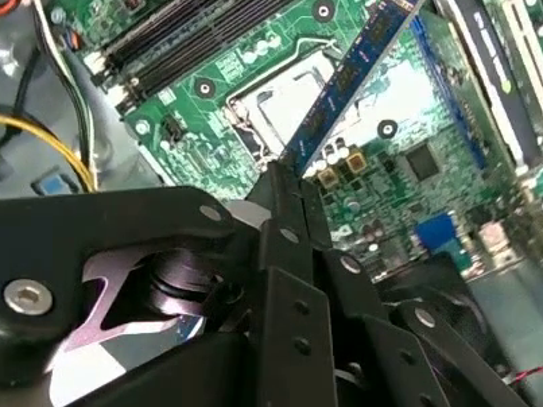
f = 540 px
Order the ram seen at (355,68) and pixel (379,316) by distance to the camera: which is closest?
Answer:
Pixel (379,316)
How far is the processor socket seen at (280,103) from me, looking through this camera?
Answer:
Around 299mm
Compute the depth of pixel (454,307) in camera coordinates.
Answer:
Around 259mm
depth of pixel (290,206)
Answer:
Around 148mm
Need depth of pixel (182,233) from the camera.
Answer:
Around 106mm
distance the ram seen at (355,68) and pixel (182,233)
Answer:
Around 101mm
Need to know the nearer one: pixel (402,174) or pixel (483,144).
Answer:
Pixel (483,144)
